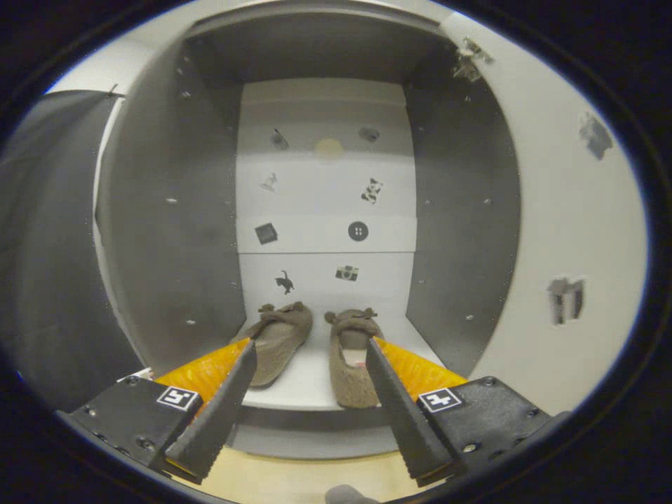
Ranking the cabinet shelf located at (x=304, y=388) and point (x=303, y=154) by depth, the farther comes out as point (x=303, y=154).
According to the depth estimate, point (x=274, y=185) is 0.408 m from the camera.
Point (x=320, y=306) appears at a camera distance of 0.452 m.
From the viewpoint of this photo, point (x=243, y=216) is 0.409 m away.
